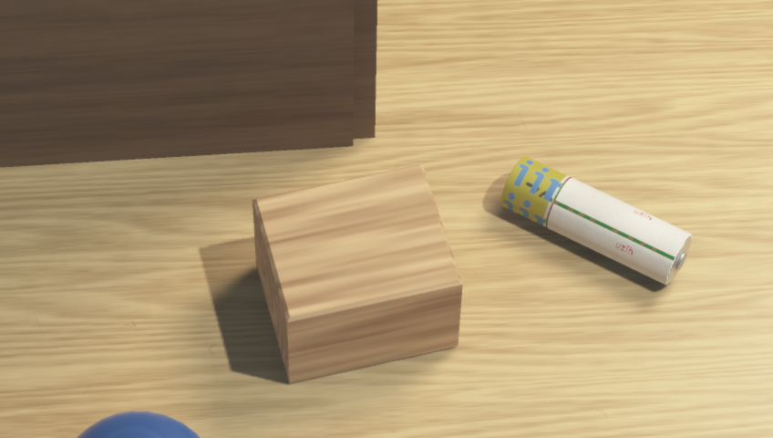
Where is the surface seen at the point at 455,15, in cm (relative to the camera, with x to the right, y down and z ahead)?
(2.8, -8.2, 93.7)

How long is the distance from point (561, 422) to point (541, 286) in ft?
0.189

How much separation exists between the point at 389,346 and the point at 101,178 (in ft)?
0.449

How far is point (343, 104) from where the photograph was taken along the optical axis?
877mm

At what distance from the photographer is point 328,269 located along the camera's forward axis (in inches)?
32.09

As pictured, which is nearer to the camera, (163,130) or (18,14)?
(18,14)

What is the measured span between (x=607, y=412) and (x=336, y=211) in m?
0.121

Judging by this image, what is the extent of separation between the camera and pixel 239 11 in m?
0.827

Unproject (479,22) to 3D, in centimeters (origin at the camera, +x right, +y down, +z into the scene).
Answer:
(3.8, -7.9, 93.6)

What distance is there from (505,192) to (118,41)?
154mm

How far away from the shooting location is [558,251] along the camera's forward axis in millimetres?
874

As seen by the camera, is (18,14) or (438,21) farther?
(438,21)

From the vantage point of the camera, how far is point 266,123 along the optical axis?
0.883 metres

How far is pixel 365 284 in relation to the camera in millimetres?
812

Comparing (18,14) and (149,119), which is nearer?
(18,14)

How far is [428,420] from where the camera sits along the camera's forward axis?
32.77 inches

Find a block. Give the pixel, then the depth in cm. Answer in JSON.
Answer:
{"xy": [356, 273], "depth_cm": 81.4}

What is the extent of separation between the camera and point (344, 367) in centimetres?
83.9
